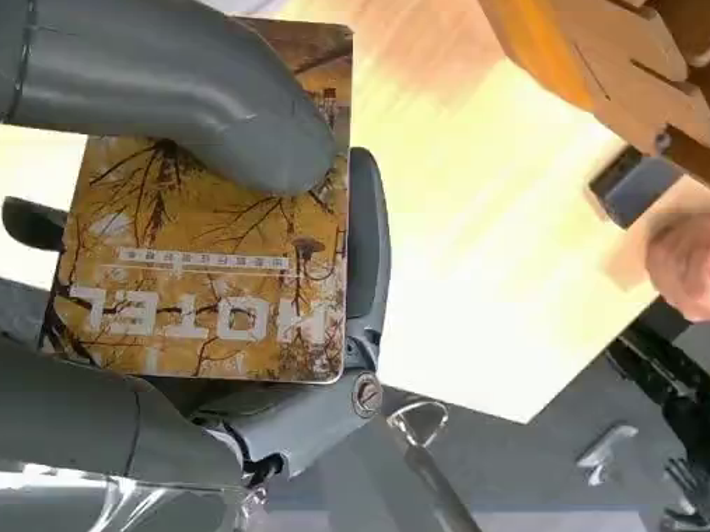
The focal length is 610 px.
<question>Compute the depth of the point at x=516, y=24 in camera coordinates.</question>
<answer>About 24.8 centimetres</answer>
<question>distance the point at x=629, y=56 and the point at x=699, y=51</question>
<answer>About 2.1 centimetres</answer>
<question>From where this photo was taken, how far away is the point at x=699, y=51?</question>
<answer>About 17.1 centimetres</answer>
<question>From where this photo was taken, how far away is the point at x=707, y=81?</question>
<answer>About 19.5 centimetres</answer>
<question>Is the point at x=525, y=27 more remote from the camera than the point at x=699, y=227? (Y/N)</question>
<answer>N</answer>
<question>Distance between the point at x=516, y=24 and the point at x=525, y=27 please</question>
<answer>About 0.7 centimetres</answer>
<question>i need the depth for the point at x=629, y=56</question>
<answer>About 18.8 centimetres</answer>
